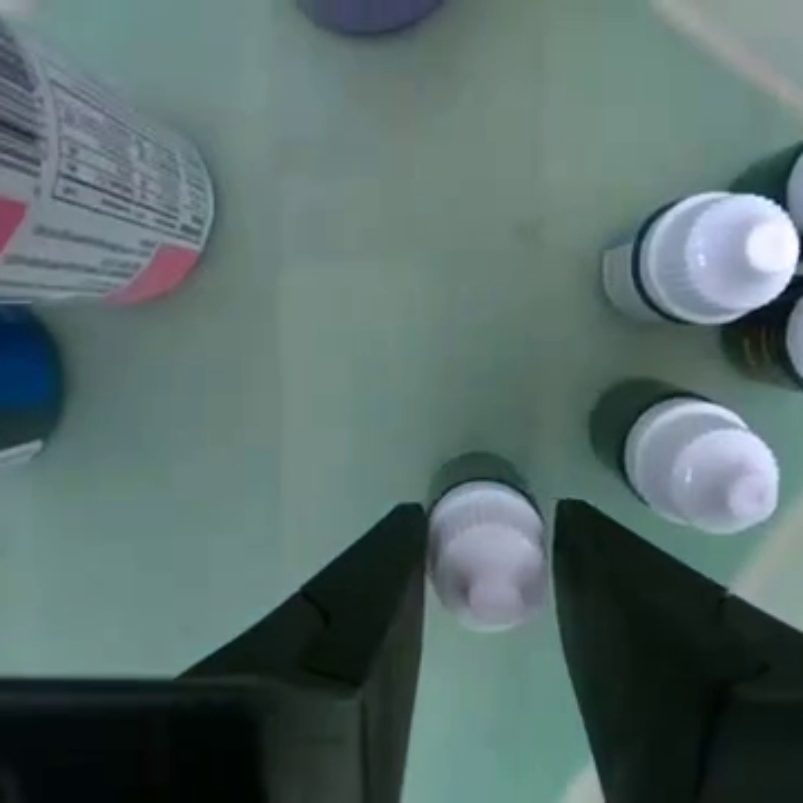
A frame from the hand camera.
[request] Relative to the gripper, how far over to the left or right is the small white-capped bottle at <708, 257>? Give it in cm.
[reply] right by 2.4 centimeters
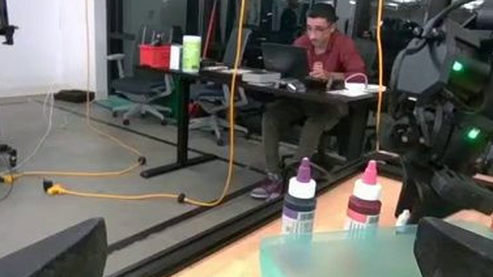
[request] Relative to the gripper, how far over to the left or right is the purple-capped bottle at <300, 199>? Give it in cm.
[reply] right by 6.5 centimeters
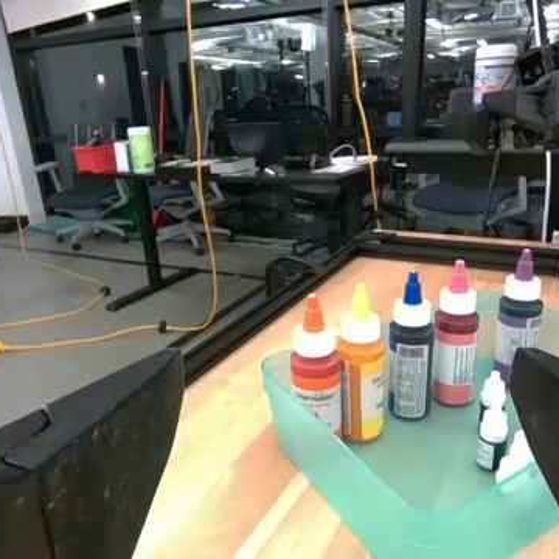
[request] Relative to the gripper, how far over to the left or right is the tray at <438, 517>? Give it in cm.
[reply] right by 5.1 centimeters
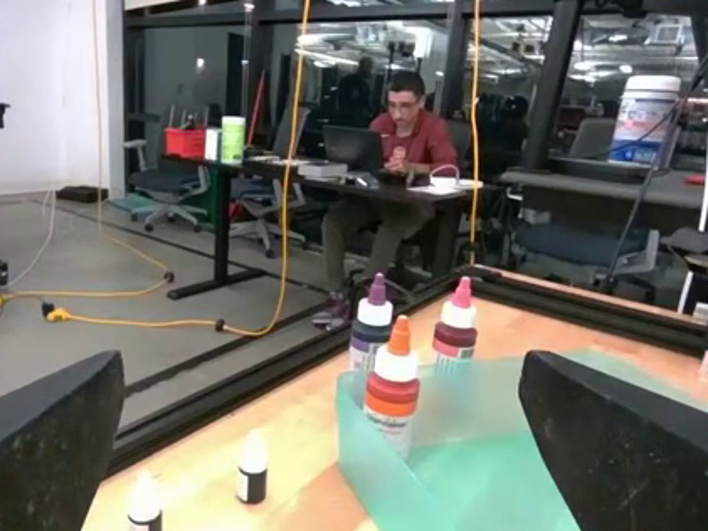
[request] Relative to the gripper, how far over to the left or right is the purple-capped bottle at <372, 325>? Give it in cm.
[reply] right by 6.5 centimeters
